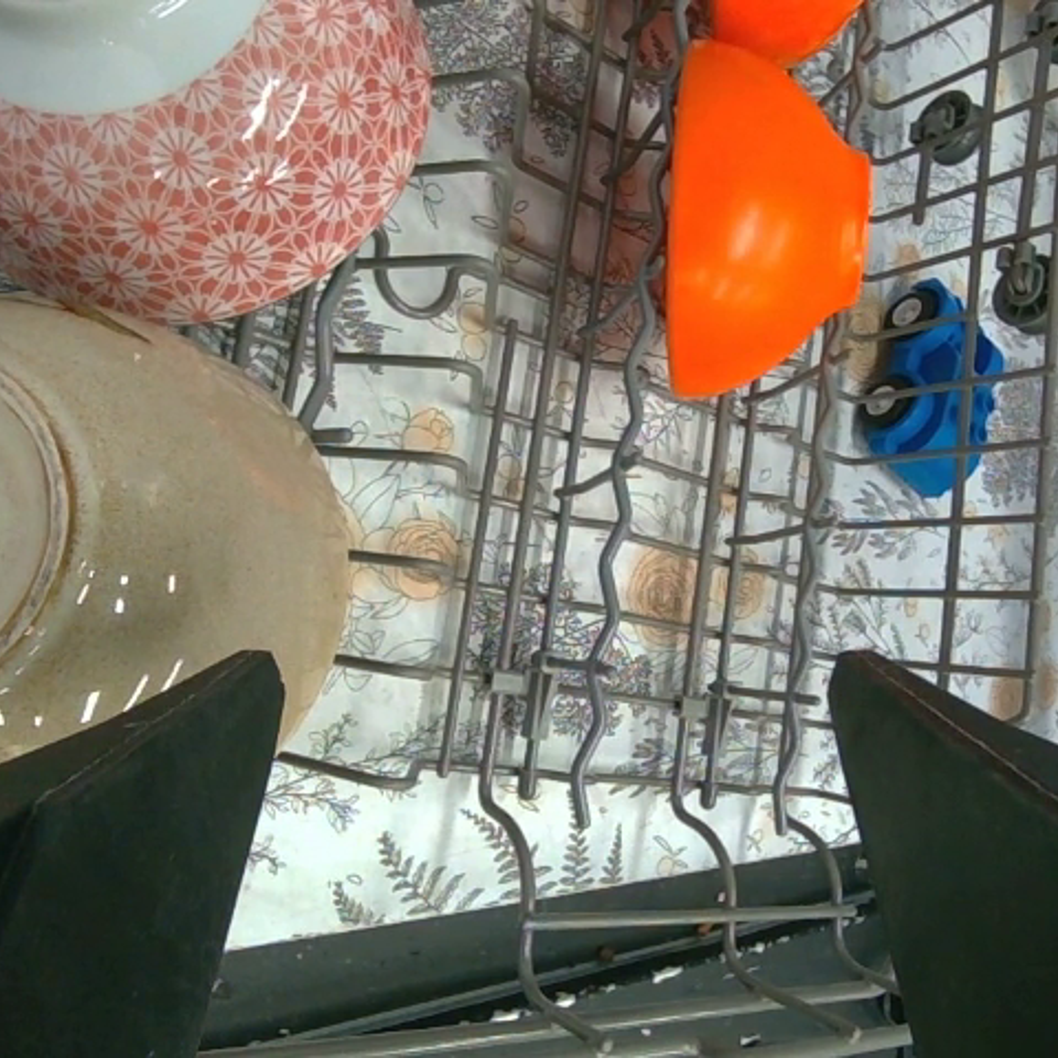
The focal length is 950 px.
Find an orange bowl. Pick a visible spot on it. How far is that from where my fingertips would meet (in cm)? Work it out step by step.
Where the fingertips would meet: at (559, 659), depth: about 14.9 cm
Orange bowl: at (772, 188), depth: about 26.9 cm
Forward = object depth - fingertip depth = 26.9 - 14.9 = 12.0 cm
Right of the fingertips: about 5.9 cm
Down from the fingertips: about -11.9 cm
Total distance = sqrt(forward^2 + right^2 + down^2) = sqrt(12.0^2 + 5.9^2 + (-11.9)^2) = 17.9 cm
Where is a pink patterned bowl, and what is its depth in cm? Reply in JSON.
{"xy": [168, 142], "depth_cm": 17.9}
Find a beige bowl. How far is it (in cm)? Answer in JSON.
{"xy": [20, 516], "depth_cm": 14.9}
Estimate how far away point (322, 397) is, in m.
0.282
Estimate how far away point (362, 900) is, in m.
0.289
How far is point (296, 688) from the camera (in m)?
0.198
